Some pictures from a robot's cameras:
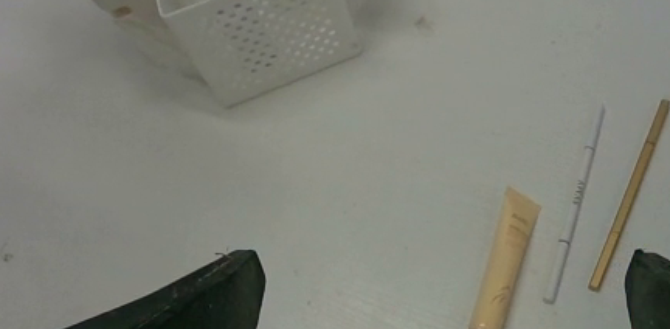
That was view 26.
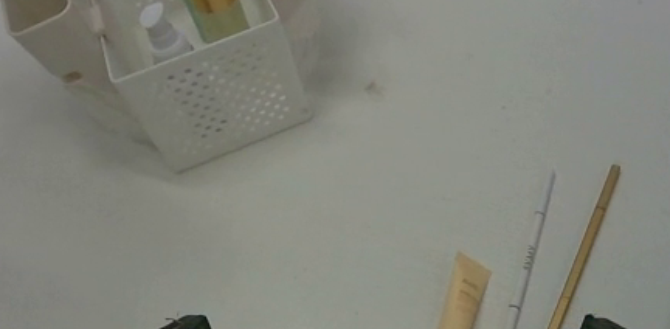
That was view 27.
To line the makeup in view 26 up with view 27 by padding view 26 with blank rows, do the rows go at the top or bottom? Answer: Top.
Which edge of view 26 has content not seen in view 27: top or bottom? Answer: Bottom.
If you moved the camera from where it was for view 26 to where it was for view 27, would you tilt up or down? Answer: Up.
